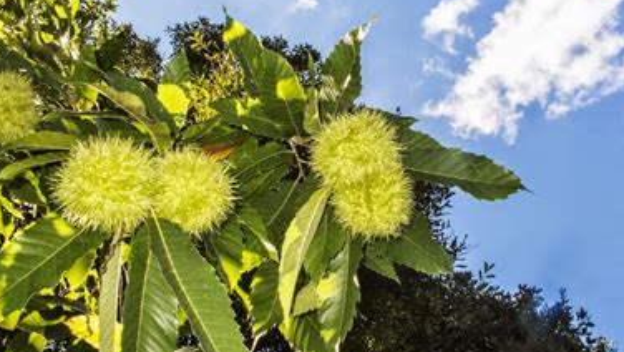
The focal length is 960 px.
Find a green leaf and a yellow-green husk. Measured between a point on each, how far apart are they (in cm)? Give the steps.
Green leaf: pixel (299, 244), depth ~ 58.7 cm
Yellow-green husk: pixel (105, 185), depth ~ 58.0 cm
Difference across the image ~ 12.3 cm
Depth difference = 58.7 - 58.0 = 0.7 cm
Straight-line distance = sqrt(difference across the image**2 + depth difference**2) = sqrt(12.3**2 + 0.7**2) = 12.3 cm
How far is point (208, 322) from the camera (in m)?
0.54
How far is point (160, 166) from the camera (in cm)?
60.4
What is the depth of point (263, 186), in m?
0.66
